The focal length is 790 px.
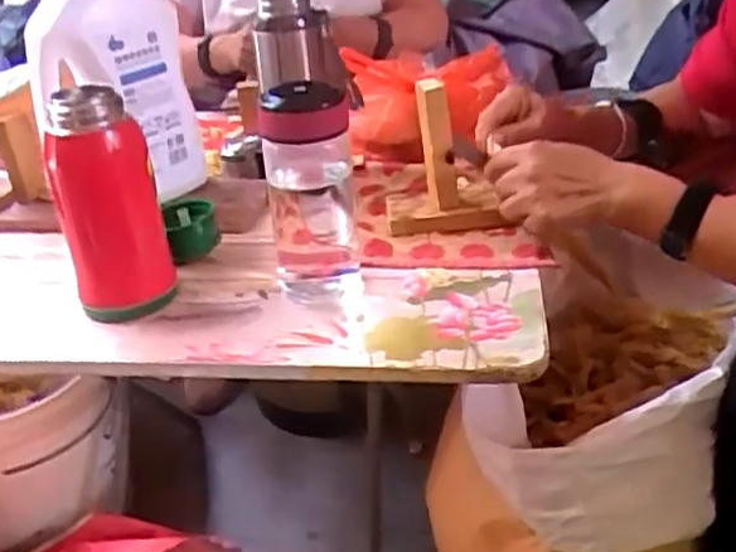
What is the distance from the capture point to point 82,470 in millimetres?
1106

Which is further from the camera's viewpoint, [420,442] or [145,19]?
[420,442]

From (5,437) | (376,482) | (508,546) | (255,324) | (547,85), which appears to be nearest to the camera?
(255,324)

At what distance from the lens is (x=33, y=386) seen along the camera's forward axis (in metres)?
1.221

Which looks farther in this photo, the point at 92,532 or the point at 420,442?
the point at 420,442

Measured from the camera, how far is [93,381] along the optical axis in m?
1.085

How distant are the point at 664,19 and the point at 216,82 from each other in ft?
3.478

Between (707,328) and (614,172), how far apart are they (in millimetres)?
286

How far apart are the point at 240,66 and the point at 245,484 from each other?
702 millimetres

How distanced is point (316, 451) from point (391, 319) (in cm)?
73.6

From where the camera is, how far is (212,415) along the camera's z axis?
139.8cm

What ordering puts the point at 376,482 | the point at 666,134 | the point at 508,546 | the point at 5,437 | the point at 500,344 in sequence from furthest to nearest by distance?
1. the point at 376,482
2. the point at 5,437
3. the point at 666,134
4. the point at 508,546
5. the point at 500,344

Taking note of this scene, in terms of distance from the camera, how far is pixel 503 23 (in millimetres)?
1610

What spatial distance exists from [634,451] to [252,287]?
1.167ft

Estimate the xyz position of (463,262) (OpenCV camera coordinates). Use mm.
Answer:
(85, -12, 711)

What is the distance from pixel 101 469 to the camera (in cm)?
112.7

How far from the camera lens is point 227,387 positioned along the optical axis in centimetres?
140.5

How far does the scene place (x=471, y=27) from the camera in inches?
77.45

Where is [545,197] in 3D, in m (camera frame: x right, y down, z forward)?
(0.146, -0.065, 0.655)

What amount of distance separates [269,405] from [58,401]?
0.393 meters

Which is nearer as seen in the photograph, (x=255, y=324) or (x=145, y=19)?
(x=255, y=324)

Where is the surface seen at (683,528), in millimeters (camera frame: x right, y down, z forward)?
(278, 222, 698)

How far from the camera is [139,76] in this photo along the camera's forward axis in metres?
0.824
